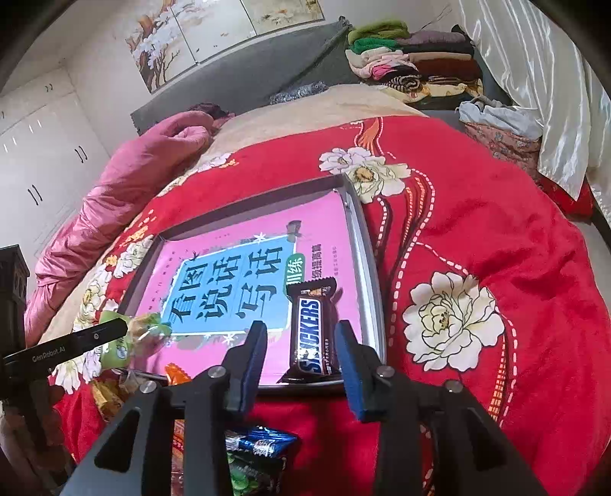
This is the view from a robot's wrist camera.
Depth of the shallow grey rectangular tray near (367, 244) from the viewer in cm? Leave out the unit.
17.9

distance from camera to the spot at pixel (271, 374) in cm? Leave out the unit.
15.8

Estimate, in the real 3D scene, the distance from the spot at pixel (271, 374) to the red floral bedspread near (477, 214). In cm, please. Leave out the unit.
23.5

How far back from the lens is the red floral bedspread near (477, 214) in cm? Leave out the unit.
17.9

